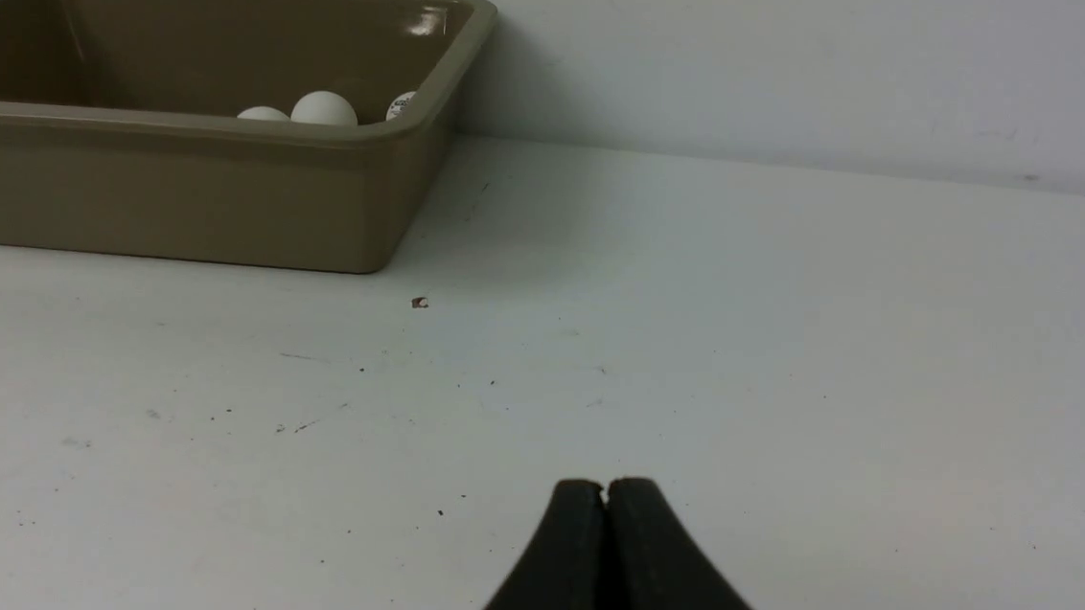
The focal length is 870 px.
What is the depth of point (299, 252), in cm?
44.0
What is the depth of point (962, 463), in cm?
35.0
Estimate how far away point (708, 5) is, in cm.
53.1
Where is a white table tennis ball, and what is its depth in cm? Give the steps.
Pixel: (322, 108)
Edge pixels: (294, 106), (353, 109)
Apparent size = √((353 − 294)² + (109 − 106)²) = 59 px
True size ≈ 3.4 cm
Distance = focal length × true size / apparent size = 870 × 3.4 / 59 = 50.1 cm
